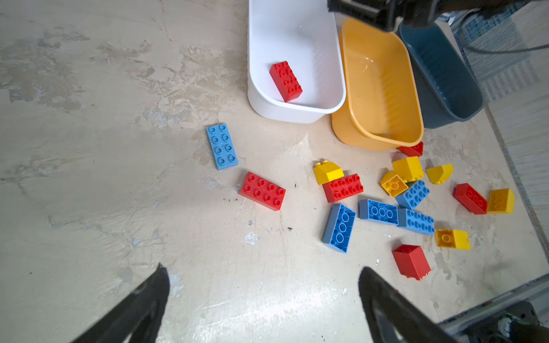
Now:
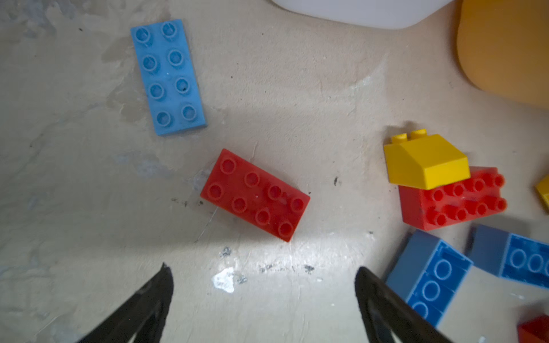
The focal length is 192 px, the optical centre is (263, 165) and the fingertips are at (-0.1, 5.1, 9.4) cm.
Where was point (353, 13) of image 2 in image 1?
[291, 119]
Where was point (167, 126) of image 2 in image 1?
[223, 164]
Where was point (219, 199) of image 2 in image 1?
[249, 192]
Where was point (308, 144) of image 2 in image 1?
[281, 169]
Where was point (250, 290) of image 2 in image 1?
[263, 242]
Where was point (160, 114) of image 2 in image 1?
[220, 159]
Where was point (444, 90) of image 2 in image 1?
[332, 145]
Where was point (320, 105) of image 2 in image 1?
[284, 153]
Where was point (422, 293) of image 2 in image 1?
[339, 229]
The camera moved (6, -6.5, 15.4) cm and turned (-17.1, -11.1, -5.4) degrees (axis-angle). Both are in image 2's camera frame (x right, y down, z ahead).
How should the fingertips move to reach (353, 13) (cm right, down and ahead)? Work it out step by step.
Match in image 1: (291, 119)
Lens distortion: small
Corrected for the turn = (291, 119) rotated by (17.1, 11.1, 5.4) degrees = (346, 52)
Disparity in y = 52 - 13 = 39 px
Pixels from centre = 52 - 165 = -113 px
Depth = (focal length × move down - pixels from centre × move ahead) / disparity = (192 × (-6.5) - (-113) × 15.4) / 39 = (-1248 - (-1740.2)) / 39 = 492.2 / 39 = 12.6 cm
Right of the camera ≈ 5.9 cm
Down from the camera ≈ -9.3 cm
Offset = (right, down, depth) - fingertips = (5.9, -9.3, 12.6) - (-0.1, 5.1, 9.4) = (6.0, -14.4, 3.2) cm
Would the fingertips close on that exact spot? no
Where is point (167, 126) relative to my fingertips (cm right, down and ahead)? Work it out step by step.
Match in image 1: (223, 164)
Lens distortion: small
Corrected for the turn = (223, 164) rotated by (17.1, 11.1, 5.4) degrees = (263, 103)
Disparity in x = 263 - 167 = 96 px
Pixels from centre = 263 - 263 = 0 px
Depth = (focal length × move right - pixels from centre × move ahead) / disparity = (192 × 6 - 0 × 15.4) / 96 = (1152 - 0) / 96 = 1152 / 96 = 12.0 cm
Right of the camera = (x - centre x) × depth / focal length = (167 - 263) × 12.0 / 192 = -6.0 cm
Down from the camera = (y - centre y) × depth / focal length = (126 - 165) × 12.0 / 192 = -2.4 cm
Offset = (right, down, depth) - fingertips = (-6.0, -2.4, 12.0) - (-0.1, 5.1, 9.4) = (-5.9, -7.5, 2.6) cm
Would the fingertips close on that exact spot? no
